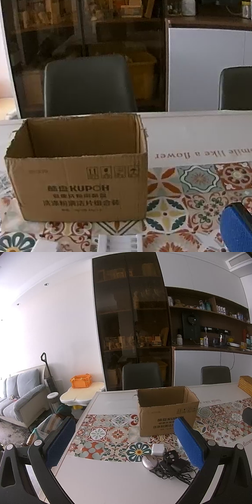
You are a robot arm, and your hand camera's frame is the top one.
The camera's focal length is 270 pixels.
Q: Let's figure out how wide the open cardboard box at (80, 173) is. (Unit: meters) Number only.
A: 0.228
Q: What is the distance between the camera and the open cardboard box at (80, 173)? (Unit: meters) Number only.
A: 0.416
Q: How far is the white battery holder at (119, 246) from me, looking through this camera? (Unit: meters) Number only.
A: 0.416
